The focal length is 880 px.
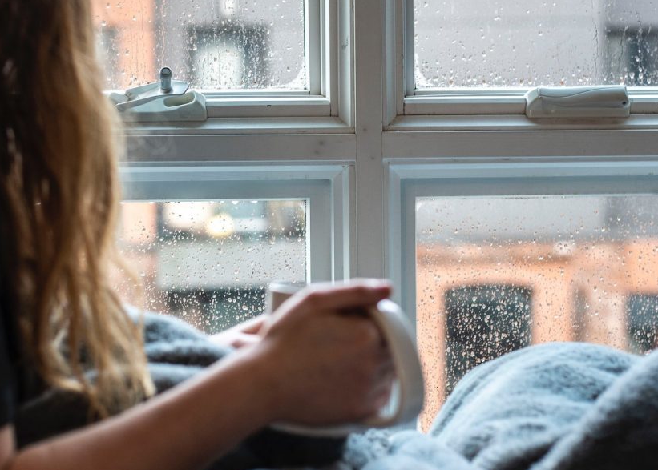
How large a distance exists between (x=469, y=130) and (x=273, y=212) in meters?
0.28

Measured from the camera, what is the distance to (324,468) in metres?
0.69

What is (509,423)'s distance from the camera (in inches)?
30.9

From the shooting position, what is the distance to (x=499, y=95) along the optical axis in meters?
1.17

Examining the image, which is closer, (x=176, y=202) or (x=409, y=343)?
(x=409, y=343)

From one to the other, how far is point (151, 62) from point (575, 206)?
0.60m

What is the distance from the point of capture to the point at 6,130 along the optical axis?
0.70 m

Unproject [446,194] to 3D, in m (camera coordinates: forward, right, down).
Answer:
(1.18, 0.16, -0.06)

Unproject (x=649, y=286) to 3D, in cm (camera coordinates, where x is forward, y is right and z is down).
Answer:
(120, 45, 7)

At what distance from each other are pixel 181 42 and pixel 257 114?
0.14 metres

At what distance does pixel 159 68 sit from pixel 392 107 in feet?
1.03

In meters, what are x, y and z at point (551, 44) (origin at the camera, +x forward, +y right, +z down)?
(1.18, 0.31, -0.26)

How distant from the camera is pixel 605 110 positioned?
1.13 metres

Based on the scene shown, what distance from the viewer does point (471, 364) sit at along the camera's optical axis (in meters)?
1.21

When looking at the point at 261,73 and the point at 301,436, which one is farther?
the point at 261,73

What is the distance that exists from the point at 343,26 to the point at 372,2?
0.16 ft

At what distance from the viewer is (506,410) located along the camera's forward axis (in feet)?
2.69

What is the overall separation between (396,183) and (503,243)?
0.60 ft

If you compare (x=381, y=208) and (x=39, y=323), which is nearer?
(x=39, y=323)

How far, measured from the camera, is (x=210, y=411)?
620mm

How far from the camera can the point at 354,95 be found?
1111 mm
